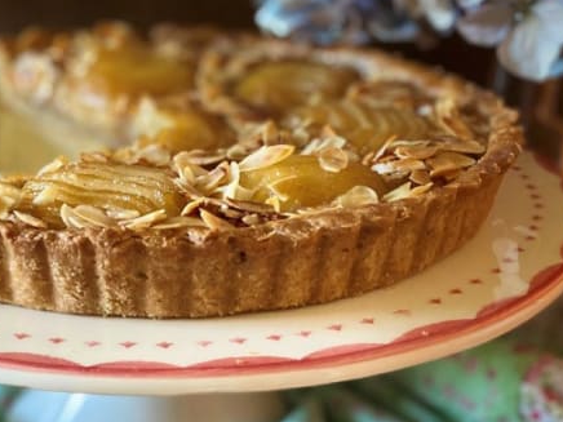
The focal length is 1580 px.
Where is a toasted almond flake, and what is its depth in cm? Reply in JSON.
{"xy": [266, 156], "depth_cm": 56.1}
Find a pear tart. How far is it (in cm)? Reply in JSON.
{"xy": [213, 180], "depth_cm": 55.7}
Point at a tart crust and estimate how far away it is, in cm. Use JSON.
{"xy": [198, 251], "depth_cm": 52.4}
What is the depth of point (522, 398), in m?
0.651
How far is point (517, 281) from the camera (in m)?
0.551
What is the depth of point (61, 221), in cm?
54.4
